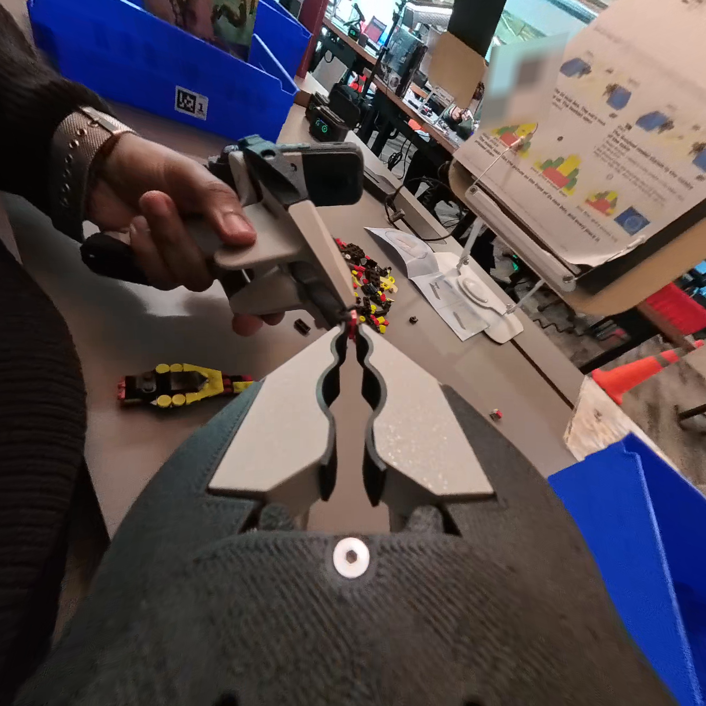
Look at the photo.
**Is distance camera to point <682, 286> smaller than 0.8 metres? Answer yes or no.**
no

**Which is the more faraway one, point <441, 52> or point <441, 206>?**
point <441, 206>

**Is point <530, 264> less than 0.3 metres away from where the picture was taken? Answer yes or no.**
no

